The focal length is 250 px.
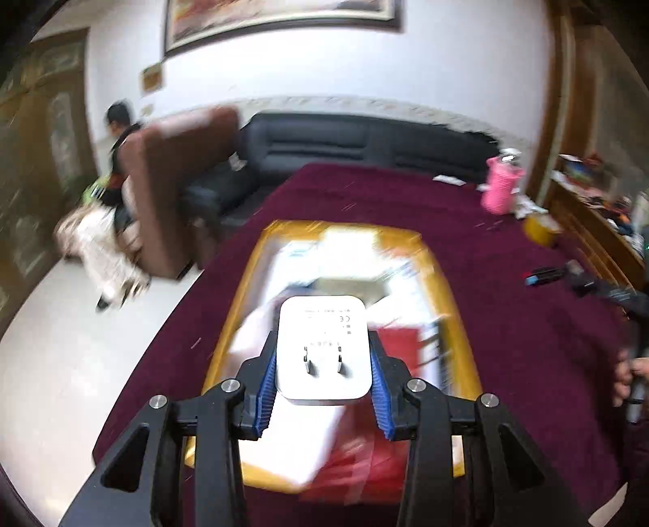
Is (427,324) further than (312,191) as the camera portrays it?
No

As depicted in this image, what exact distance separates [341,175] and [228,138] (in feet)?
4.072

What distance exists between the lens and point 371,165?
4.591ft

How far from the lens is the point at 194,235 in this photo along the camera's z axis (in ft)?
4.200

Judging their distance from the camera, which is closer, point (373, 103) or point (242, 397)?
point (242, 397)

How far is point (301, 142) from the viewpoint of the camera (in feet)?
4.626

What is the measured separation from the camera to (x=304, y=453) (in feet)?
0.539

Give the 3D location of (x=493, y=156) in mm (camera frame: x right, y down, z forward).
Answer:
(1149, -782, 1245)

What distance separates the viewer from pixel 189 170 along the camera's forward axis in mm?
1177

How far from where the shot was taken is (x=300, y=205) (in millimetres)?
486

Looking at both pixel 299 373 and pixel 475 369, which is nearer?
pixel 299 373

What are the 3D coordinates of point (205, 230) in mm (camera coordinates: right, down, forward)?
(-645, -231, 1244)

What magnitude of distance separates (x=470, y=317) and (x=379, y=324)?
0.143 m

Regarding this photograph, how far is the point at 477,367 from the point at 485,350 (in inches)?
1.17

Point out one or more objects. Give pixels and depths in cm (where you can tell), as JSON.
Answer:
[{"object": "brown chair", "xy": [175, 183], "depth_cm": 110.2}, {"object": "black sofa", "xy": [365, 142], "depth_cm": 135.2}, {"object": "white plug adapter", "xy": [325, 349], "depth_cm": 10.1}, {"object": "yellow box", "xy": [443, 286]}]

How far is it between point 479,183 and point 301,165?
118.1cm

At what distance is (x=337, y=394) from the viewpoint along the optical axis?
90 millimetres

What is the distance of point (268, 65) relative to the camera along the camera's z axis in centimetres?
128.2
